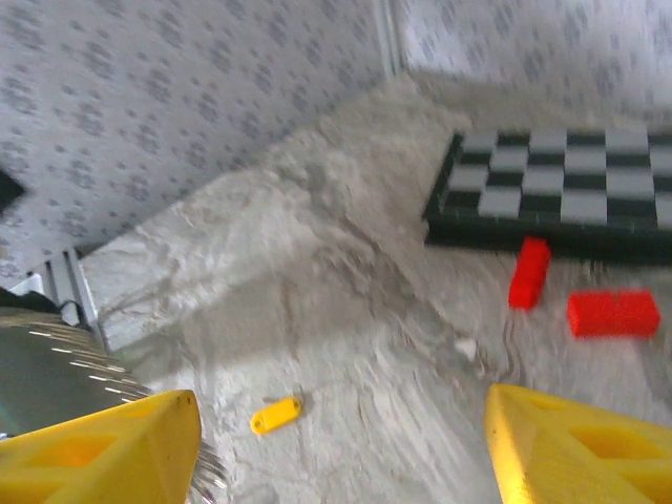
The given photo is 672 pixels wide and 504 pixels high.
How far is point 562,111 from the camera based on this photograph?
602 mm

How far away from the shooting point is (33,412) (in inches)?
7.61

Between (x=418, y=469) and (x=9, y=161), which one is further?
(x=9, y=161)

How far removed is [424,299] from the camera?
425mm

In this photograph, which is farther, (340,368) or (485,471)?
(340,368)

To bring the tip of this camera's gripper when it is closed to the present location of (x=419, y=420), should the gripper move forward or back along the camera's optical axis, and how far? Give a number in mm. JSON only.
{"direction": "forward", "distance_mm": 246}

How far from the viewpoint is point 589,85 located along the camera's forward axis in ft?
1.958

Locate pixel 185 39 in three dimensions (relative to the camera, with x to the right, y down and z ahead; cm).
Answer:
(-23.9, -33.5, 63.9)

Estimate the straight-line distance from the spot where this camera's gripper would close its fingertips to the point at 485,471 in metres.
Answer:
0.266

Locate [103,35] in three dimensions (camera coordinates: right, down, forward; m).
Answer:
(-0.332, -0.308, 0.575)

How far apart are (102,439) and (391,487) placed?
11.47 inches

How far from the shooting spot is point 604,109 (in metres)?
0.582

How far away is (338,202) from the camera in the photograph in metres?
0.581

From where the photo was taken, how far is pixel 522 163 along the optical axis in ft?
1.557

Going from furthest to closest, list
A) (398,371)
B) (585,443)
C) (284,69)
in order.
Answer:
(284,69)
(398,371)
(585,443)

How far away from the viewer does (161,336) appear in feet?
1.582

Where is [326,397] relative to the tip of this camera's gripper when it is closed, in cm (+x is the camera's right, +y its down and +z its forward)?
(-1.1, 9.7, 28.2)

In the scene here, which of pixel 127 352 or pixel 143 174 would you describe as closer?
pixel 127 352

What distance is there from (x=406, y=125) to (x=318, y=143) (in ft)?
0.503

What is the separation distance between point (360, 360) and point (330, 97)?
621 mm

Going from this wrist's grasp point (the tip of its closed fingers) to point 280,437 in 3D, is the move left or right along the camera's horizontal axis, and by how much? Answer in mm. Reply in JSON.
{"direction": "left", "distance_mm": 51}

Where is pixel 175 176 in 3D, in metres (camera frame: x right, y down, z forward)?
(-0.287, -0.135, 0.727)

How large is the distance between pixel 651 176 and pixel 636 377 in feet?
0.695

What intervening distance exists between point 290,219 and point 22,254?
1.425 feet

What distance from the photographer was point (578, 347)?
34.8 centimetres

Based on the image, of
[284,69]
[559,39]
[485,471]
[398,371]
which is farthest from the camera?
[284,69]

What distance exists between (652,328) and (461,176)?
243mm
